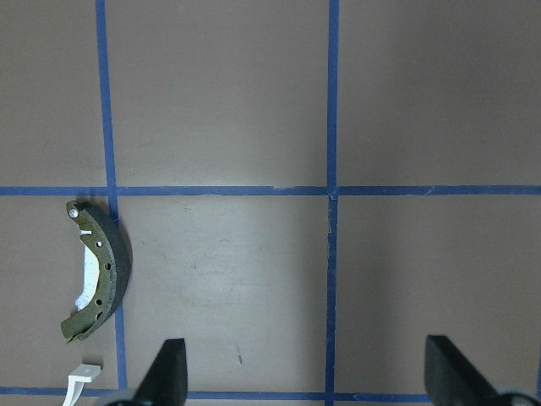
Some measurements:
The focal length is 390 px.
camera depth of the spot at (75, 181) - 42.8 cm
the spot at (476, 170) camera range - 41.3 cm
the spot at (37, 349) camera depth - 45.5 cm
